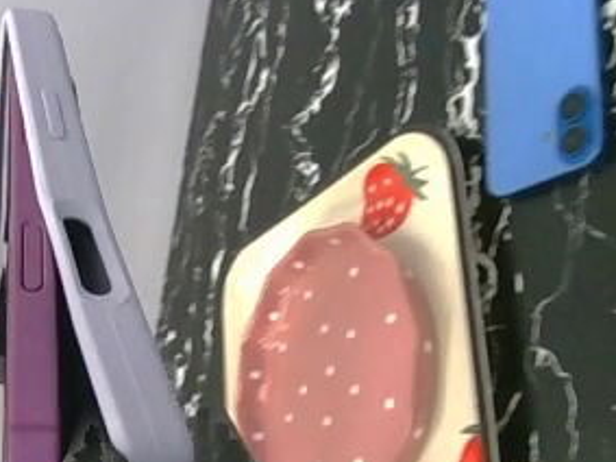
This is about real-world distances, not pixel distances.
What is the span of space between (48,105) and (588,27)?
1.135 feet

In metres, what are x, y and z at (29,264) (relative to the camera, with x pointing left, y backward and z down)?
(0.046, -0.136, 0.005)

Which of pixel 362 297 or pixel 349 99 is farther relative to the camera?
pixel 349 99

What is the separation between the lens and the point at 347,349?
1.760 feet

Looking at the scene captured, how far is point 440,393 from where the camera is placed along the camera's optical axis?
475 millimetres

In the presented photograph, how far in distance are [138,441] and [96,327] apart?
0.067ft

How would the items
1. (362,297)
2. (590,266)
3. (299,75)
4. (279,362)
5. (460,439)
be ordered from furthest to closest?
(299,75) > (279,362) > (362,297) > (460,439) > (590,266)

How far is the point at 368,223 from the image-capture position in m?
0.564

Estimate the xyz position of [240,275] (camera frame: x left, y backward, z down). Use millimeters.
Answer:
(53, -664, 35)

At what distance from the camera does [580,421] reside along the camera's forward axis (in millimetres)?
404

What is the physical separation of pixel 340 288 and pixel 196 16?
45.7 centimetres

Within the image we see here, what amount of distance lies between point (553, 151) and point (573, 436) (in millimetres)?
138

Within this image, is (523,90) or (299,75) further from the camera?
(299,75)

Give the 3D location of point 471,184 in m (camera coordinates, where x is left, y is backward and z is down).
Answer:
(-0.089, -0.499, -0.025)

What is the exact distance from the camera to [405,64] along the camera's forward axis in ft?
1.886

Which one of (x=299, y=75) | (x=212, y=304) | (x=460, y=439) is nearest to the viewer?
(x=460, y=439)

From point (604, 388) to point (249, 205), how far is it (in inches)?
14.89

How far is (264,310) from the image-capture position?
61.5cm

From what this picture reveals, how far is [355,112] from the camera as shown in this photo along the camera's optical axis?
2.009ft

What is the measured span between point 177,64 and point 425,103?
41.3cm

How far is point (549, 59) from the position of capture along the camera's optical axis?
461mm

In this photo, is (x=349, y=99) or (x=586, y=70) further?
(x=349, y=99)

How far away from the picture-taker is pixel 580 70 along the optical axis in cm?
44.2
